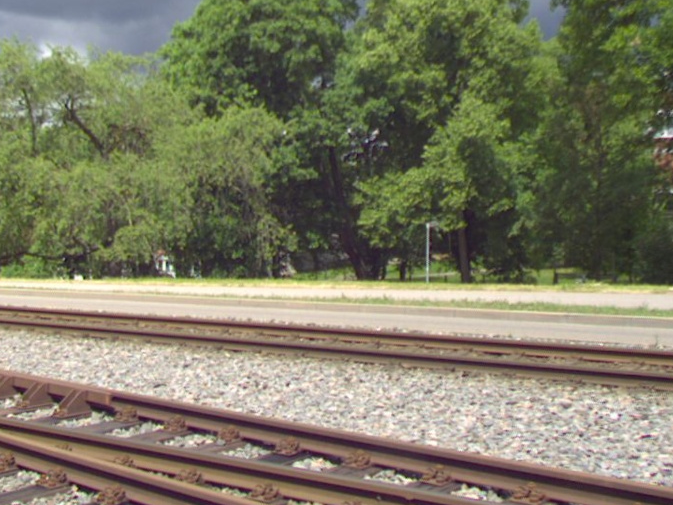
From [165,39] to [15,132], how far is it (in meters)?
11.7

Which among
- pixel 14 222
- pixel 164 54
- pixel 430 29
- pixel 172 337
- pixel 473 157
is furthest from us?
pixel 164 54

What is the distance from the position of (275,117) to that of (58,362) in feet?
116

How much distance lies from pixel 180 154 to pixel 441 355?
29598 millimetres

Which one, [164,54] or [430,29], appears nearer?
[430,29]

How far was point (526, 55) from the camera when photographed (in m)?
45.6

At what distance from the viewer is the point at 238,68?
1789 inches

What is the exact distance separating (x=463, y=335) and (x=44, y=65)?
33.1 m

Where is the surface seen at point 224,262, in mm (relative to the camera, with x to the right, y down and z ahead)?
(-5699, 467, 49847)

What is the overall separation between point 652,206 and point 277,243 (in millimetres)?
16549

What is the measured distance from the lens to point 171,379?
9.95 metres

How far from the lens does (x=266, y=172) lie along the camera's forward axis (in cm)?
4169

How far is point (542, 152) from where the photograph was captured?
46.7m

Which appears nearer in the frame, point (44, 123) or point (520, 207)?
point (44, 123)

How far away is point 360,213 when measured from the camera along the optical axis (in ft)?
183

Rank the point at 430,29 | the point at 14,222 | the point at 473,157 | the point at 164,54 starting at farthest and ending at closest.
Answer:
1. the point at 164,54
2. the point at 430,29
3. the point at 473,157
4. the point at 14,222

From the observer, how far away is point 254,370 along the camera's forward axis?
34.9 feet

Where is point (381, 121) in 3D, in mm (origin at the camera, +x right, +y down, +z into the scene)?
(2085, -6103, 48270)

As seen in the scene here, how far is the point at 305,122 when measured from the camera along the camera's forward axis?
1768 inches

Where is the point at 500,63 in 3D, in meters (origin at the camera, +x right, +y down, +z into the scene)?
(7.25, -8.25, 45.78)

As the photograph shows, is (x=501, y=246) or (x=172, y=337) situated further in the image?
(x=501, y=246)

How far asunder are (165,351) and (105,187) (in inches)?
1007

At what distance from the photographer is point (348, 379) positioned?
32.5 ft
